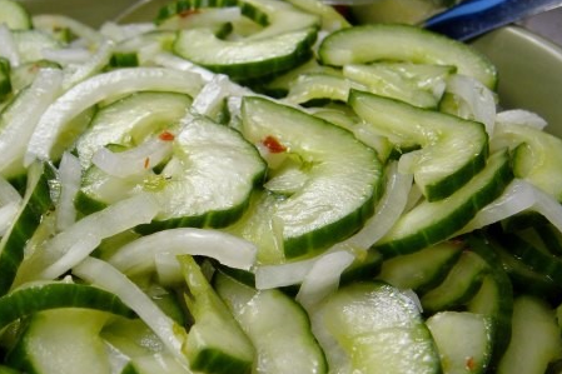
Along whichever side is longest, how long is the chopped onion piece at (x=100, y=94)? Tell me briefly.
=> close to 4.1 centimeters
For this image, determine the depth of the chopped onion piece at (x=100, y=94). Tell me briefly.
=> 28.7 centimeters from the camera.
